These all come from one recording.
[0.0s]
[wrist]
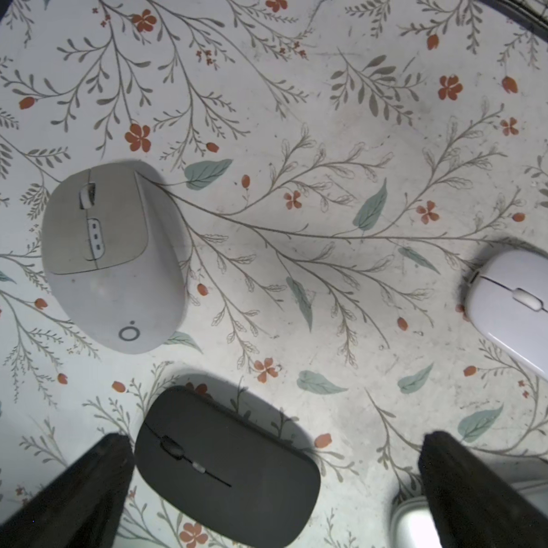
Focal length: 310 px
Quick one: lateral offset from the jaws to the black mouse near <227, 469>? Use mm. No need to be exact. 25 millimetres left
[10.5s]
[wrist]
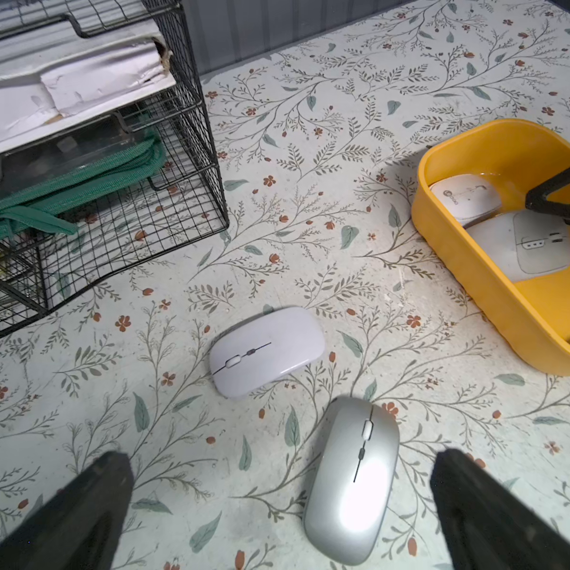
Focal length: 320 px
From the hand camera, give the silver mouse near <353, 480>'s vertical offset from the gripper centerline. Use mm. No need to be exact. 150 millimetres down
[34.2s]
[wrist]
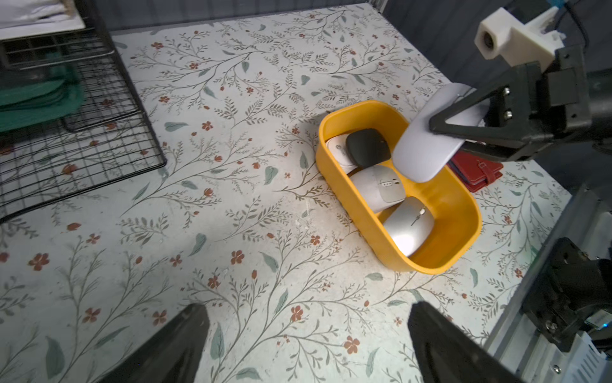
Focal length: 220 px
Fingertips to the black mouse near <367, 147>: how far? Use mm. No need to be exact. roughly 274 millimetres
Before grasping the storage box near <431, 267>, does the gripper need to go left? no
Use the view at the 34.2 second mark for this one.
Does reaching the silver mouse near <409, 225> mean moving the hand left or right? right
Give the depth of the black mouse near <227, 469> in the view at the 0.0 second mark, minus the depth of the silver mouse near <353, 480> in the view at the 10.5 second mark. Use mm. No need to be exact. -75 millimetres
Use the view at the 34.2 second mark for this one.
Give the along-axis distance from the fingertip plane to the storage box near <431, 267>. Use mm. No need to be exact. roughly 132 millimetres
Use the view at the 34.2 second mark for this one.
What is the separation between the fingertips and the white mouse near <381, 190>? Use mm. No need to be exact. roughly 245 millimetres
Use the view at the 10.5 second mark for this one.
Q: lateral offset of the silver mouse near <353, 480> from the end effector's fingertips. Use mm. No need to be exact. 58 millimetres right
